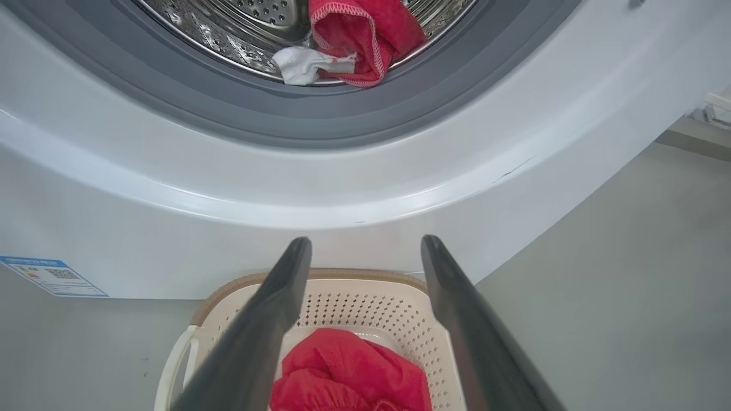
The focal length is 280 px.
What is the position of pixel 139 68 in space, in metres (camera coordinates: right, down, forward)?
(-0.137, -0.092, 0.159)

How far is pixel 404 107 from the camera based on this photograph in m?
0.20

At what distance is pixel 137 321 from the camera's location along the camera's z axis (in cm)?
38.1

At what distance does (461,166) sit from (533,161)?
5.8cm

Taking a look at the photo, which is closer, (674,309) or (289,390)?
(289,390)

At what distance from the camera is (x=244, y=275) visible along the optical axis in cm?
33.8

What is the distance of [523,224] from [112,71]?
37.8 centimetres

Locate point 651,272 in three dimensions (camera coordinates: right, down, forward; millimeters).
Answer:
(774, 140, 723)

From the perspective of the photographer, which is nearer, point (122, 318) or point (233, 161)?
point (233, 161)

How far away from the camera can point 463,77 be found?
0.18 m

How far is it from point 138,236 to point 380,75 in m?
0.27

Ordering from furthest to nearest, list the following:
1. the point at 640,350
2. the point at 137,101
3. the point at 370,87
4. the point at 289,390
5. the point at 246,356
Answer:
1. the point at 640,350
2. the point at 289,390
3. the point at 370,87
4. the point at 137,101
5. the point at 246,356

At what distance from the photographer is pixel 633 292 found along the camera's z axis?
66.0 cm

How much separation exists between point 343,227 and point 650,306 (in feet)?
2.70

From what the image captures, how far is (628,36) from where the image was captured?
0.555 ft

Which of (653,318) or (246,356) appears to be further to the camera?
(653,318)

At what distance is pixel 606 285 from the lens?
65.1 centimetres

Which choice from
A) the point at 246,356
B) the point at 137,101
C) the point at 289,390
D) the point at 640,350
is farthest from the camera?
the point at 640,350

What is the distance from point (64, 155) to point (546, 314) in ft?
2.38

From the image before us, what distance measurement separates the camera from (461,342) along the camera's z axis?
6.9 centimetres

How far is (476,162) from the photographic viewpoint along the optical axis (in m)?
0.25

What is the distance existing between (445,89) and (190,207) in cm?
22.6

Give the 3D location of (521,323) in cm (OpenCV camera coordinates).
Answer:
(29.7, 19.8, 52.7)
